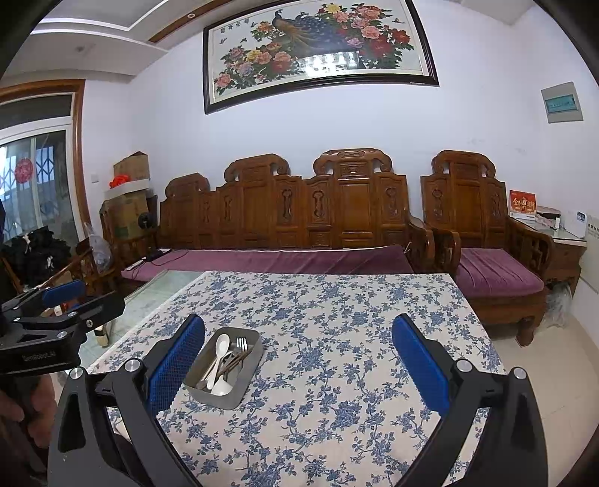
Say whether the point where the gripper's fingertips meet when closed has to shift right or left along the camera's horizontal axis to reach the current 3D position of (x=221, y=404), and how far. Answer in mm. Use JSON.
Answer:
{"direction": "left", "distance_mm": 149}

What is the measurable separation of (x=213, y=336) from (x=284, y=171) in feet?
4.261

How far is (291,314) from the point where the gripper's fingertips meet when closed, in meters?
0.570

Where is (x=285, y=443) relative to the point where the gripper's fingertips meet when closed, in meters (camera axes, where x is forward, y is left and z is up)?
(0.165, 0.023, -0.289)

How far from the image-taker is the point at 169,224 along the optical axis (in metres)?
1.902

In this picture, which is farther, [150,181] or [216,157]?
[150,181]

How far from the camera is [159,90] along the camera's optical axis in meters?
1.575

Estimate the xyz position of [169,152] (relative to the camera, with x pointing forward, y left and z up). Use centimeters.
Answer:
(178.2, 121.8, 94.4)

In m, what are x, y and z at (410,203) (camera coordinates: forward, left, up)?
(1.398, -0.758, 0.328)

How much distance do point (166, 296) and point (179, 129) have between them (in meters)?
1.637

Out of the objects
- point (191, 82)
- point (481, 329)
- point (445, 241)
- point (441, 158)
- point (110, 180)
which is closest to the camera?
point (481, 329)

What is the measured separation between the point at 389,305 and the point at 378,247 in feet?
2.724

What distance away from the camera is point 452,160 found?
1193 millimetres

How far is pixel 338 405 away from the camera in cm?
36.5

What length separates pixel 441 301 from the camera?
2.047 ft

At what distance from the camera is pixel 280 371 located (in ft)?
1.536

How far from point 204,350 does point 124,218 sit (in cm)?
181.3

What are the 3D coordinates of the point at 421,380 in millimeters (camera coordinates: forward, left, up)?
(77, -53, -55)

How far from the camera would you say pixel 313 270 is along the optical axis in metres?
1.193

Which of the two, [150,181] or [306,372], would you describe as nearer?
[306,372]

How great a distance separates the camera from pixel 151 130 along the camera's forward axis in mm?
1755

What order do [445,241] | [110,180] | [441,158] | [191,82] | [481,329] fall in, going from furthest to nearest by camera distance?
[110,180] → [191,82] → [441,158] → [445,241] → [481,329]

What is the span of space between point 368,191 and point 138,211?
77.51 inches

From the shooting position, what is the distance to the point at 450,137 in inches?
45.79

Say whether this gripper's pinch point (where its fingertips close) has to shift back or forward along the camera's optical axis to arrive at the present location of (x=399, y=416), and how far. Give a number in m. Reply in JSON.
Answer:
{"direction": "forward", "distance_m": 0.182}

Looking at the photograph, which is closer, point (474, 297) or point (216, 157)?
point (474, 297)

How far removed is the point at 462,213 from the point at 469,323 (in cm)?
106.4
